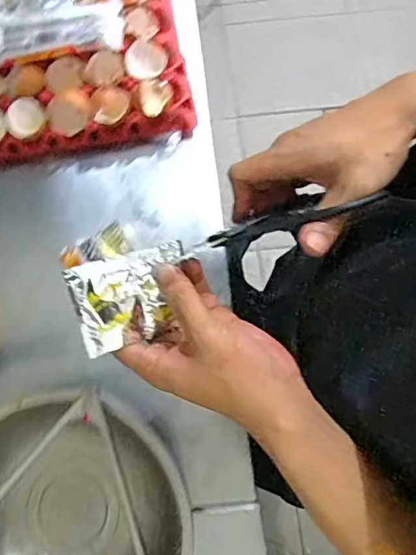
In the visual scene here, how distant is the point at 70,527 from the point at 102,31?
504 mm

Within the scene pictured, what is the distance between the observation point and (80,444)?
54.1 cm

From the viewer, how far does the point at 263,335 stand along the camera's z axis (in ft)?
1.274

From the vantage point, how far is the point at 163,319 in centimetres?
38.9

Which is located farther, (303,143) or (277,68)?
(277,68)

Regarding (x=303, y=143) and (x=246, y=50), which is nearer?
(x=303, y=143)

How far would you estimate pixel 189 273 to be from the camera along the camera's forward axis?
0.381 meters

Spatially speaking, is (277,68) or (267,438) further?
(277,68)

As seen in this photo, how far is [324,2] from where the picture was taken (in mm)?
1531

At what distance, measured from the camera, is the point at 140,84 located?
0.551 meters

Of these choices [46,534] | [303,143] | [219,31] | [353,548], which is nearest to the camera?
[353,548]

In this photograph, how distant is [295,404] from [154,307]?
4.51 inches

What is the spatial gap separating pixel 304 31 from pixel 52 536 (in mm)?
1474

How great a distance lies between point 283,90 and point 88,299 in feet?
4.365

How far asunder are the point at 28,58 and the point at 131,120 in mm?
127

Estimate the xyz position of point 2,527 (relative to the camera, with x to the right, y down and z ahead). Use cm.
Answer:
(-19.5, 23.3, 49.9)

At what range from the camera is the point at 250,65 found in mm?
1510

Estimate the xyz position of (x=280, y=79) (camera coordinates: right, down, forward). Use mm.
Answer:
(212, -590, 1537)

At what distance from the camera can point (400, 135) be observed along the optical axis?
364 mm

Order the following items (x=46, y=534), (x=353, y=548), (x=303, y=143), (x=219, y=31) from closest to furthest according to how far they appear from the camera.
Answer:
(x=353, y=548)
(x=303, y=143)
(x=46, y=534)
(x=219, y=31)

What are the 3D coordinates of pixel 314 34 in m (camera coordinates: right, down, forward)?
(0.313, -0.724, 1.534)

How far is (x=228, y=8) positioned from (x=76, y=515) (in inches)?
54.72

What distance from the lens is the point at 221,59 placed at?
1487 mm
